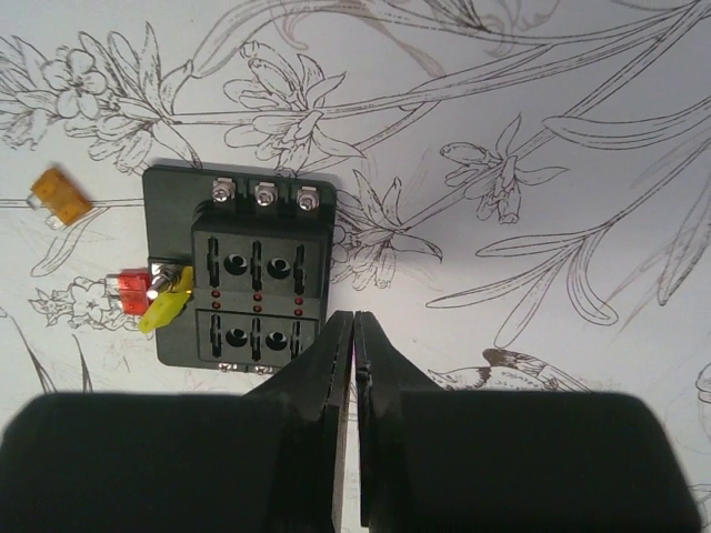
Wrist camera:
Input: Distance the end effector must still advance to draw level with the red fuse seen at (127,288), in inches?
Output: 1.0 in
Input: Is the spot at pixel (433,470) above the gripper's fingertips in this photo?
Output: no
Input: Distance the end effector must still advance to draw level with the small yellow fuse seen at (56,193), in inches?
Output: 1.7 in
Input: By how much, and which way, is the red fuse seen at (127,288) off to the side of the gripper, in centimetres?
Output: 8.8 cm left
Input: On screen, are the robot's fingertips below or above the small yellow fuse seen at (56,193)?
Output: below
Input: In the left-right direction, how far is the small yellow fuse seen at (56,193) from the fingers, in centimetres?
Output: 10.7 cm left
